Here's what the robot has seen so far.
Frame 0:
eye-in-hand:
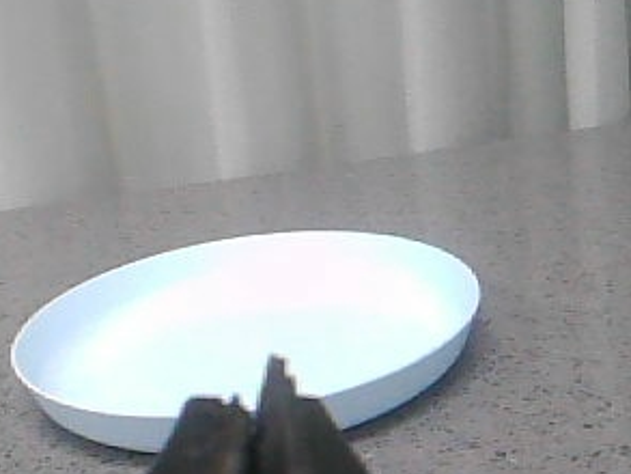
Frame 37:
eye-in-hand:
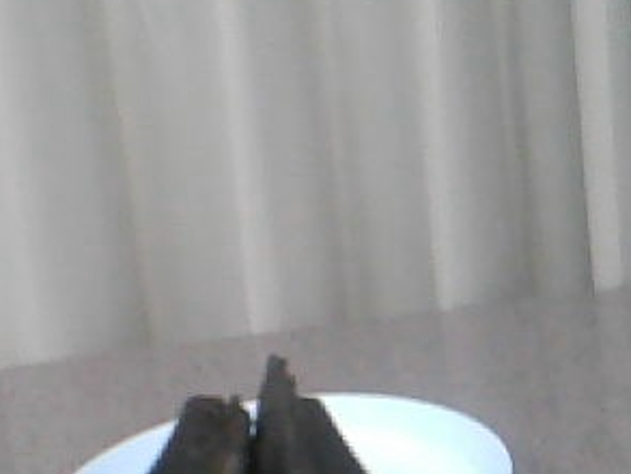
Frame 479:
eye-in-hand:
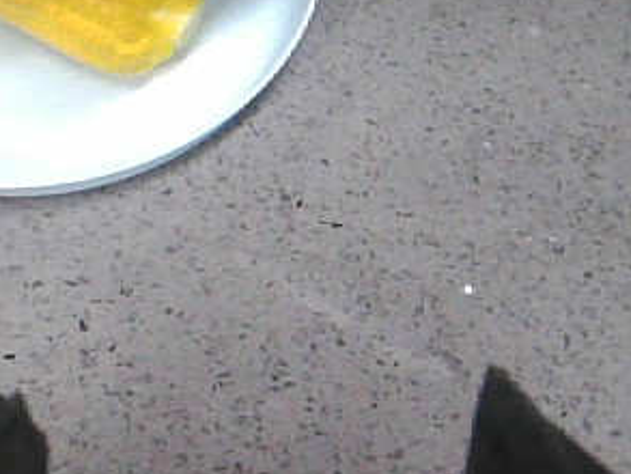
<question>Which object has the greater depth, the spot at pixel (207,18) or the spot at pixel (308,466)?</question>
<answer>the spot at pixel (207,18)</answer>
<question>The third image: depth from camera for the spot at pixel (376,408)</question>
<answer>11.0 inches</answer>
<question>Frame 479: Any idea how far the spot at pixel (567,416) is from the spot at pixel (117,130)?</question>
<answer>5.8 inches</answer>
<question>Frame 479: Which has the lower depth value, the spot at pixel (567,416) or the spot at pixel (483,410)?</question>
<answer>the spot at pixel (483,410)</answer>
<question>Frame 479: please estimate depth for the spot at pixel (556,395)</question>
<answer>11.3 inches</answer>
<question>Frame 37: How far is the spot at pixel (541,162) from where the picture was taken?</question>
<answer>29.1 inches</answer>
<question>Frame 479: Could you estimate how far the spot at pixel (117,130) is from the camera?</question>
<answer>12.0 inches</answer>
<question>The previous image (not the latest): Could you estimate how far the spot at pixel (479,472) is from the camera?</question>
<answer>17.0 inches</answer>
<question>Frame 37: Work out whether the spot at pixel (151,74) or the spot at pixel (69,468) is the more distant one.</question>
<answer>the spot at pixel (151,74)</answer>
